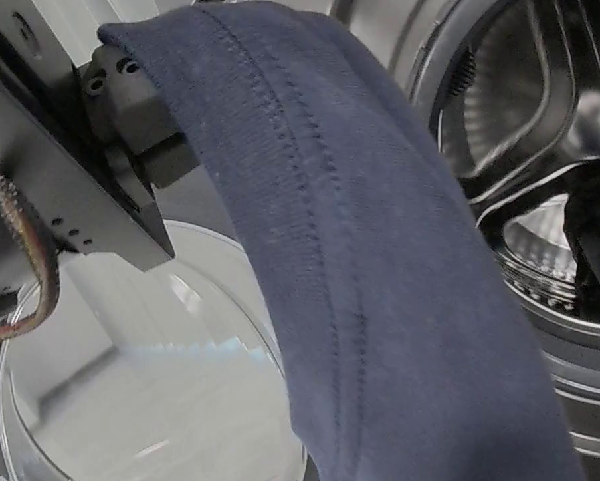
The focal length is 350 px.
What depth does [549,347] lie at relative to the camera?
278mm

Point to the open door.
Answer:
(143,442)

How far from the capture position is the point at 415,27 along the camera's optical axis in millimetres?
236

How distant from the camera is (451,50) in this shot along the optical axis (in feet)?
0.730

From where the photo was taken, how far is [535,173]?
1.508 feet

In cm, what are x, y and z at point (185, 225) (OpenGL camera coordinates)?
(-9.1, 1.4, -27.0)

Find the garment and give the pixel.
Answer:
[394,349]

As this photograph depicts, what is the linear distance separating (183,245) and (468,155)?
462mm

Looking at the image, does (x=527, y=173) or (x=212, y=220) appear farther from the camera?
(x=527, y=173)

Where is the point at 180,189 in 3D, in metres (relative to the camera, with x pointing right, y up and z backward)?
(-0.095, 0.044, -0.273)

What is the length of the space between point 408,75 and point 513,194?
13.49 inches

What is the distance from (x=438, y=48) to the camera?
0.227 m

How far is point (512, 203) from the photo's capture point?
503 millimetres

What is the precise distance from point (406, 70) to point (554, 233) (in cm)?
38.4

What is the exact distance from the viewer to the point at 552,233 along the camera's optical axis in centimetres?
47.5

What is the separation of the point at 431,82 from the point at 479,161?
1.090ft

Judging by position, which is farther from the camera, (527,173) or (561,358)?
(527,173)

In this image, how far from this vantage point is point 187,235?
0.272 m
